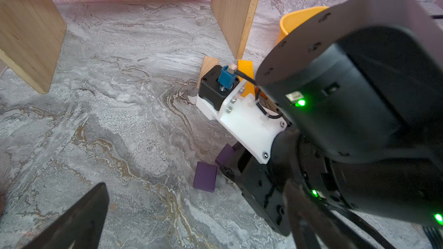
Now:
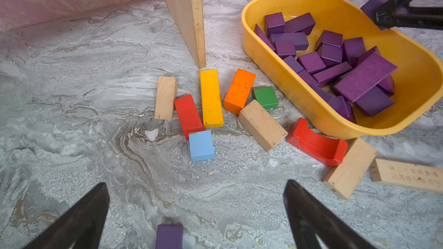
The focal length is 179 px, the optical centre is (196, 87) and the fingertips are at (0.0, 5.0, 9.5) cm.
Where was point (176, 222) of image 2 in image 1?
[211, 164]
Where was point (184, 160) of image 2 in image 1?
[219, 122]
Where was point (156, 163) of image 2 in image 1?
[196, 120]
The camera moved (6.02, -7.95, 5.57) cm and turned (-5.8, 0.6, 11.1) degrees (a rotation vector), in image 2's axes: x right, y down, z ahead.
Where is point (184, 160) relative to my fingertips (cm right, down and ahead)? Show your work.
Same point in image 1: (219, 122)
Lens distortion: small
Corrected for the turn = (219, 122) rotated by (5.8, -0.6, -11.1) degrees = (221, 99)
Parallax in y = 99 − 160 = -61 px
Pixels from centre = 99 − 87 = 12 px
Depth = (focal length × move down − pixels from centre × move ahead) ÷ parallax = (179 × (-7.95) − 12 × 5.57) ÷ (-61) = (-1423.05 − 66.84) ÷ (-61) = -1489.89 ÷ (-61) = 24.4 cm
Right of the camera ≈ -1.8 cm
Down from the camera ≈ 9.3 cm
From the fingertips = (right, down, depth) − fingertips = (-1.8, 9.3, 24.4) − (0.0, 5.0, 9.5) = (-1.8, 4.3, 14.9) cm
Would closing now pinch that exact spot? no
